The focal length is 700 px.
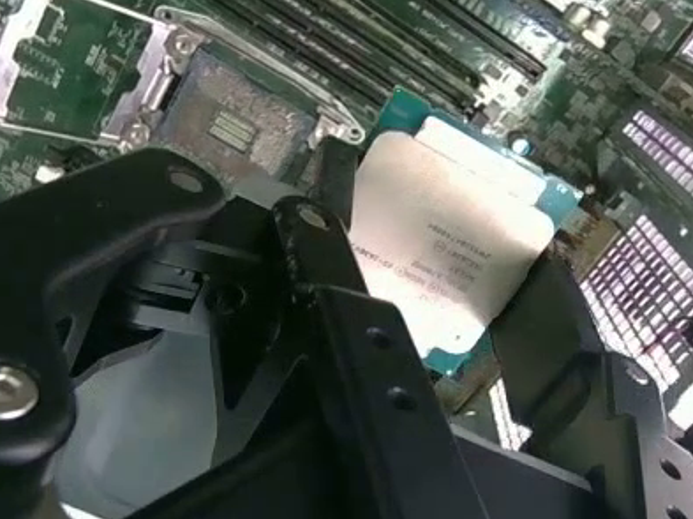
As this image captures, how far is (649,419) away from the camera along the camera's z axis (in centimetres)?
10.2

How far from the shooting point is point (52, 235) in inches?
3.26

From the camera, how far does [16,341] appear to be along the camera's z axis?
67 millimetres

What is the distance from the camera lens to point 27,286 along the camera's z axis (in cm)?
7.4

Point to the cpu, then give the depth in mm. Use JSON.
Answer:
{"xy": [450, 255], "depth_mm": 146}

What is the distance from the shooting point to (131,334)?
102 mm

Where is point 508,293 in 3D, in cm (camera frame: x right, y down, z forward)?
(3.5, 0.7, 15.0)

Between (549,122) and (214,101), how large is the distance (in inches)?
5.99

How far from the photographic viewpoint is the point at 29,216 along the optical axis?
0.275 ft

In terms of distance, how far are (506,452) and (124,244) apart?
2.19 inches

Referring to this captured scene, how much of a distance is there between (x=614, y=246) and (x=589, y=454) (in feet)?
0.720

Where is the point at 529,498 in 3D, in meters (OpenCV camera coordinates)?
(0.023, 0.029, 0.084)

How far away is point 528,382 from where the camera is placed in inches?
5.24

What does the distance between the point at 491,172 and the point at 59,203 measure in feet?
0.275

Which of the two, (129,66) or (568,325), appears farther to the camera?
(129,66)

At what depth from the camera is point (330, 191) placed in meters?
0.130

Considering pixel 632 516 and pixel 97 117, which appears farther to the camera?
pixel 97 117

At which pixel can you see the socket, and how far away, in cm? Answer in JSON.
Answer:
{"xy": [226, 129], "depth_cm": 32.1}

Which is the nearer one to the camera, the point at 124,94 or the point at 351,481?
the point at 351,481
